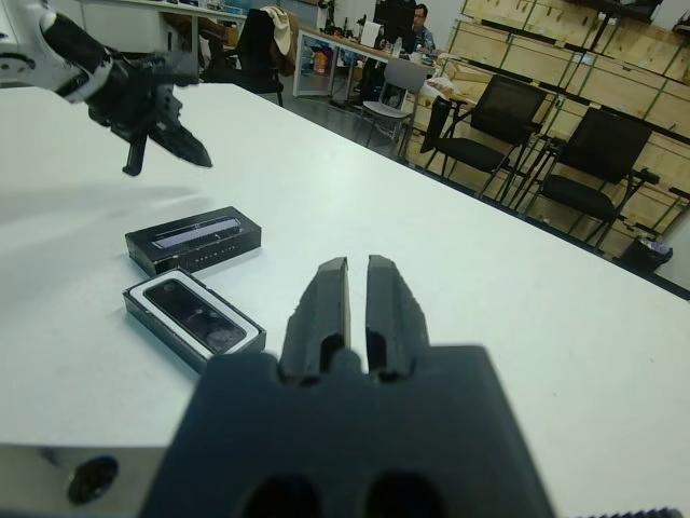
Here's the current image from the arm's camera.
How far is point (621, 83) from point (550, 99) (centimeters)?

Best guess: 43.0cm.

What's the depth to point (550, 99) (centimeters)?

Estimated at 234.2cm.

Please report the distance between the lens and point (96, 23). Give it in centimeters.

Around 300.5cm.

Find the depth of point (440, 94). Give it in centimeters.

Looks like 248.9cm.

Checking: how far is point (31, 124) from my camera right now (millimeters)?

Approximately 451mm.

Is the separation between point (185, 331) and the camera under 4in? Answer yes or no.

No.

